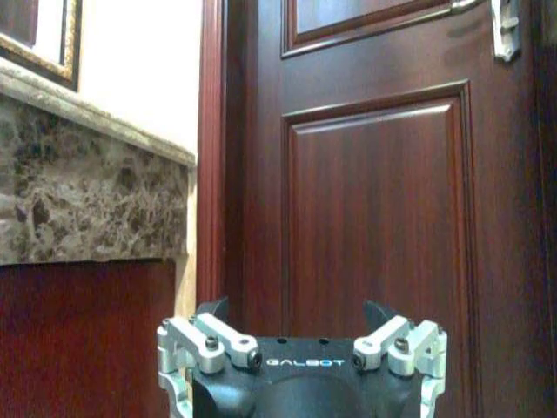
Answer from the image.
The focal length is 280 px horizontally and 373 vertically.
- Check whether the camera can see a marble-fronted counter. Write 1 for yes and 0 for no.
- 1
